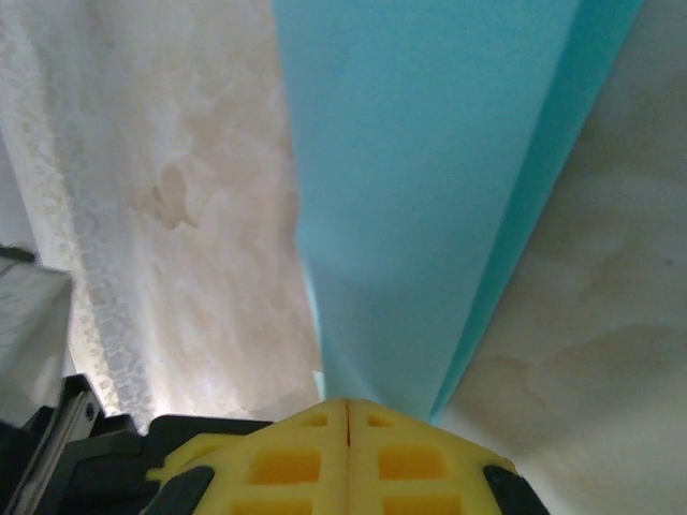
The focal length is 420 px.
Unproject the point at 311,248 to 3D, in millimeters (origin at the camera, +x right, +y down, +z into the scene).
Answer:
(-9, -4, 114)

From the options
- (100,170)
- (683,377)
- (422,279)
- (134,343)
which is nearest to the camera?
(683,377)

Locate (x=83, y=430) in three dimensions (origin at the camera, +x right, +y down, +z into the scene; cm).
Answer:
(-8.3, 5.4, 13.3)

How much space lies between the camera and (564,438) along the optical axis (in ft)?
0.256

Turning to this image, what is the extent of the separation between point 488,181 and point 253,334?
114 millimetres

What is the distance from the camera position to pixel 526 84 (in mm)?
65

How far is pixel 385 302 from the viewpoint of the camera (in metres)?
0.096

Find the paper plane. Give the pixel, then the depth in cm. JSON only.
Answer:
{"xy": [430, 182], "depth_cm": 8.0}

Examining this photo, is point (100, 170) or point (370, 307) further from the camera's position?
point (100, 170)

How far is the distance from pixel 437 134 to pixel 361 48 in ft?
0.086

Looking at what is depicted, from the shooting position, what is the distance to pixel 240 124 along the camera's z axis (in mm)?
129

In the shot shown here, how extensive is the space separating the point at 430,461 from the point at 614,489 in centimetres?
3.4

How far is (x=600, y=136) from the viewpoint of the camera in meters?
0.061

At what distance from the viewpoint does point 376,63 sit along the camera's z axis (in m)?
0.084

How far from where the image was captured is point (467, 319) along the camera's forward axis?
0.084 metres

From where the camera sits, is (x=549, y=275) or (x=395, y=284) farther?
(x=395, y=284)

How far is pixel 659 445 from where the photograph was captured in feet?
0.218

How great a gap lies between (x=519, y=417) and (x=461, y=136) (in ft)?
0.184
